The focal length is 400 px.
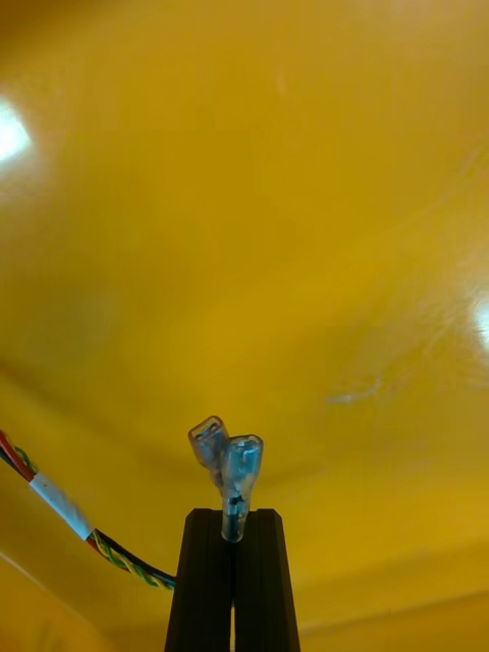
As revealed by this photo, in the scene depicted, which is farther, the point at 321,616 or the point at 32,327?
the point at 321,616

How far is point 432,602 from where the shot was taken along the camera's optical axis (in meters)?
0.186

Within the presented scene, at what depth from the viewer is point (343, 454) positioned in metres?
0.141

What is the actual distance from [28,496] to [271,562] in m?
0.110

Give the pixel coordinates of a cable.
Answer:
(226, 457)

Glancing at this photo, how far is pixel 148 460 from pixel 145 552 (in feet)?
0.182

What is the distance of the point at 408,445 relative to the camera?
139mm

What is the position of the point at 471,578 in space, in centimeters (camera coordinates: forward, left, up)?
(17.6, -10.4, -11.2)

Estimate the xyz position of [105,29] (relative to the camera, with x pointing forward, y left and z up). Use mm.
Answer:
(83, 27, 62)

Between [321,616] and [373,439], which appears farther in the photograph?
[321,616]

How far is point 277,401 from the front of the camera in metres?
0.130

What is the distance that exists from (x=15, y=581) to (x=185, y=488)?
96mm

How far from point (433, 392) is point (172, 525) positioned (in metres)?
0.111

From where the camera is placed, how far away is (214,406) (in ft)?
0.430

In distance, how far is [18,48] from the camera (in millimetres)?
85

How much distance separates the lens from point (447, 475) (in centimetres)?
14.6

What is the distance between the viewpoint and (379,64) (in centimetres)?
8.6
